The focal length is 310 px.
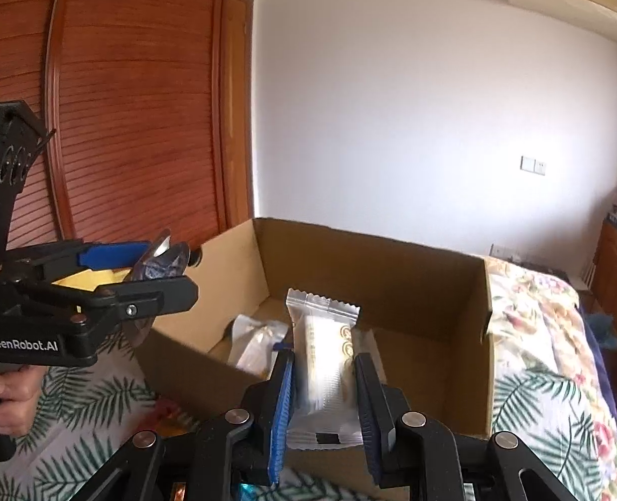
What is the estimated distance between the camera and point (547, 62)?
1139 mm

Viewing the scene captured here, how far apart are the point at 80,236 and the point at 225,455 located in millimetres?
934

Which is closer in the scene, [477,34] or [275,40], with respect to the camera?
[477,34]

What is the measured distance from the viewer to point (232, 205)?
134.5 cm

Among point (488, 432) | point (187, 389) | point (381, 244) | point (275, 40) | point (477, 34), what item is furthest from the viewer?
point (275, 40)

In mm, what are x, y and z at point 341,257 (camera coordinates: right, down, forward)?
(40, 8, 374)

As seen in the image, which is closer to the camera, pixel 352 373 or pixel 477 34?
pixel 352 373

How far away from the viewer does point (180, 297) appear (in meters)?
0.146

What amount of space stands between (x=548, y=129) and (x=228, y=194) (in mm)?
1803

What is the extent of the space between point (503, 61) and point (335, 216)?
1563 mm

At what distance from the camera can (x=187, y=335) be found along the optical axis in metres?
0.317

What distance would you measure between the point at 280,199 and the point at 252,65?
42.55 inches

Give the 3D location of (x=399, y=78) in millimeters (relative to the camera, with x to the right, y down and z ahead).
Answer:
(533, -1063, 1620)

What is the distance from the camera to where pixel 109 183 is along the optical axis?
0.789 m

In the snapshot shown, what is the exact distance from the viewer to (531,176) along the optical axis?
146.0 centimetres

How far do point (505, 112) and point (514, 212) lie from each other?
622mm

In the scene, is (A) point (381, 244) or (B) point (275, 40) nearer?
(A) point (381, 244)

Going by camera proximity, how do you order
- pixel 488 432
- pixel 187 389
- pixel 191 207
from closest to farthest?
pixel 488 432, pixel 187 389, pixel 191 207

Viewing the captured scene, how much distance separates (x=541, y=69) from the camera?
3.864ft

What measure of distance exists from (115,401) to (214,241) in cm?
22.1

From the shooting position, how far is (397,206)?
1950 mm

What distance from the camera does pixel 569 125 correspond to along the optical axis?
1.218m

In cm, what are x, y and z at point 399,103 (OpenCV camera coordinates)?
(54.3, -91.2, 168.6)
